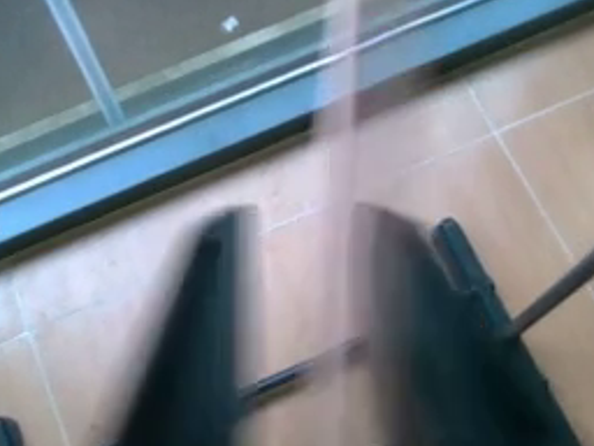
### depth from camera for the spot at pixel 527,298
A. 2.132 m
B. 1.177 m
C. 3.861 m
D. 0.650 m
B

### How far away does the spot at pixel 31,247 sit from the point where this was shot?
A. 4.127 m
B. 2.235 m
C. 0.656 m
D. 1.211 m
D

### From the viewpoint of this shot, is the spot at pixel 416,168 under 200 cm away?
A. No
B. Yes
B

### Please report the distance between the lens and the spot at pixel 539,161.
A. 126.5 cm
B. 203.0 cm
A

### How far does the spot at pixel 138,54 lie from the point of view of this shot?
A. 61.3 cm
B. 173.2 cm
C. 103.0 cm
C

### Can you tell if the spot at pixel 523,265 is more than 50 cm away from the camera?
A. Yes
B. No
A

